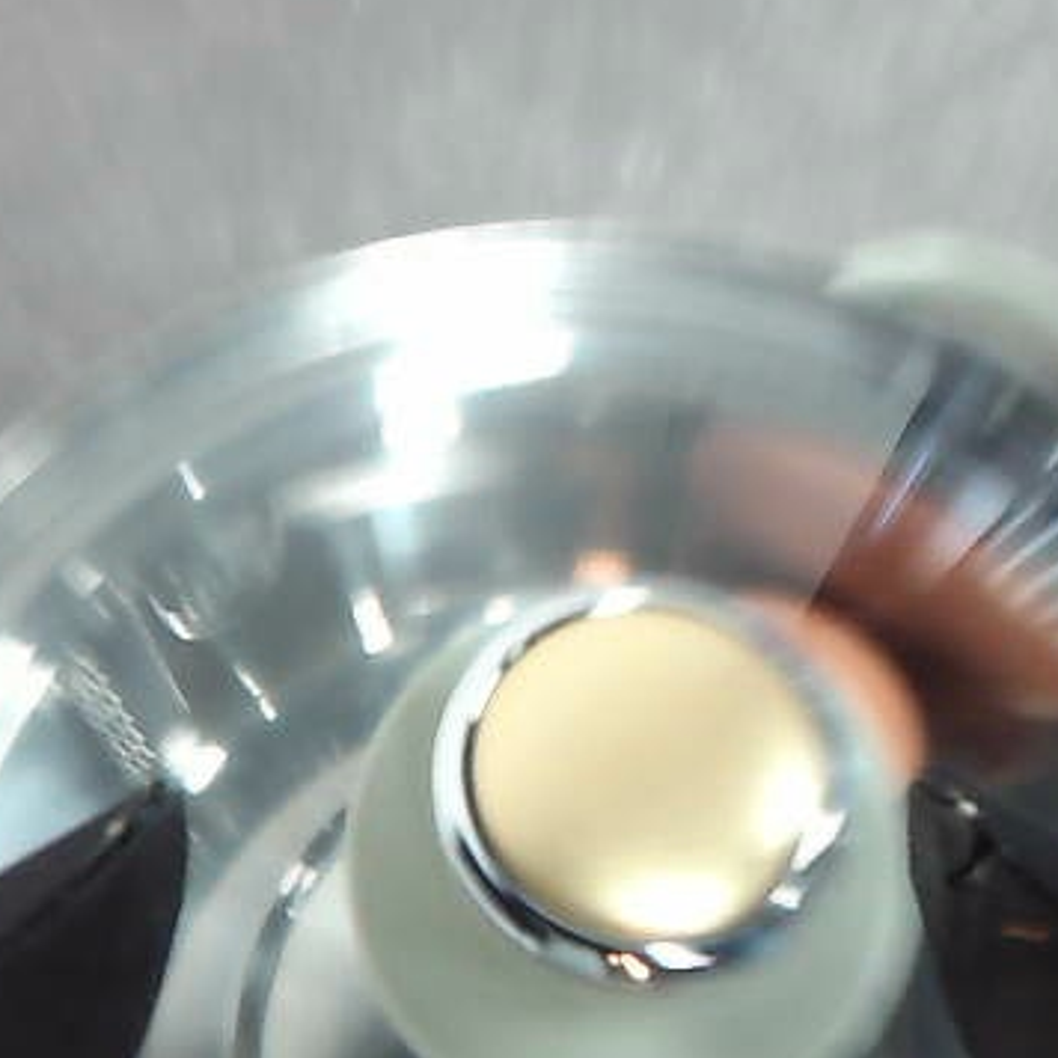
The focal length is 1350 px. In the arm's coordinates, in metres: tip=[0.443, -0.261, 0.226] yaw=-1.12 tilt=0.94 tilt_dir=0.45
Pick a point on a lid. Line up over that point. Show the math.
Lid: pixel (450, 539)
Where the gripper would land: (547, 861)
Error right in the image ≈ -0.019 m
Error up in the image ≈ 0.095 m
Image right, in the arm's axes = (cos(yaw), sin(yaw)) = (cos(-1.12), sin(-1.12)) = (0.436, -0.900)
Image up, in the arm's axes = (-sin(yaw), cos(yaw)) = (0.900, 0.436)
Move = error right * image right + error up * image up = -0.019 * (0.436, -0.900) + 0.095 * (0.900, 0.436) = (0.077, 0.059) m
New position = tip + move = (0.443, -0.261) + (0.077, 0.059) = (0.520, -0.202) m
Distance to move = sqrt(0.077^2 + 0.059^2) = 0.097 m
Lined up already (within 0.02 m)? 0.097 >= 0.02, so no
